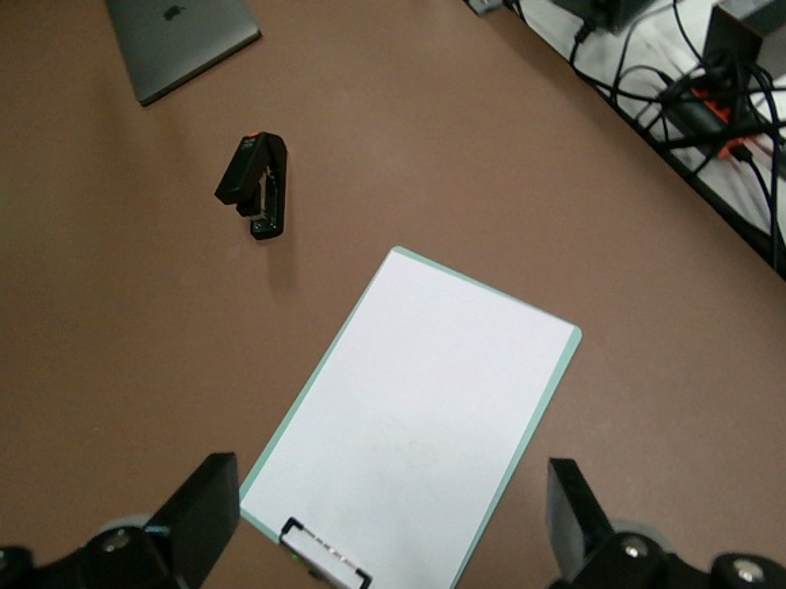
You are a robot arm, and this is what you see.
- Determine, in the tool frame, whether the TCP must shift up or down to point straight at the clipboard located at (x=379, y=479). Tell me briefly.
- It's down.
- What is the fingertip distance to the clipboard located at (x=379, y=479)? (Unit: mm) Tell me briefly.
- Approximately 342 millimeters.
